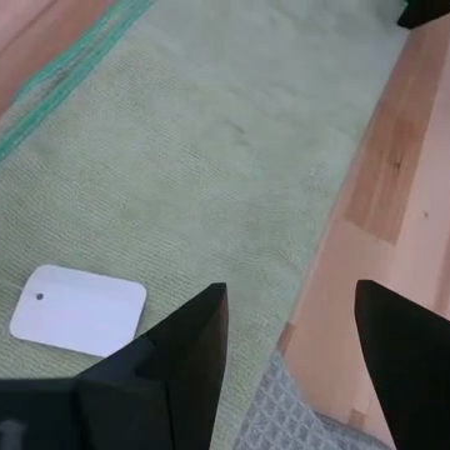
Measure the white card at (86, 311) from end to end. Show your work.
Actual size ≈ 5.3 cm
Edge pixels: (20, 297), (137, 323)
Size in the image = √((137 − 20)² + (323 − 297)²) = 120 px
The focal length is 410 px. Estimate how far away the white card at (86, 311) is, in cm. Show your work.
Distance from the camera = focal length × actual size ÷ size in the image = 410 × 5.3 ÷ 120 = 18.1 cm
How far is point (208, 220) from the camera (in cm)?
22.2
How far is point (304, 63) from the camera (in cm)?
28.5
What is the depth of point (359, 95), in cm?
28.9
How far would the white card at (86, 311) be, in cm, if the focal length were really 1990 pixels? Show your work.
Distance from the camera = focal length × actual size ÷ size in the image = 1990 × 5.3 ÷ 120 = 87.9 cm
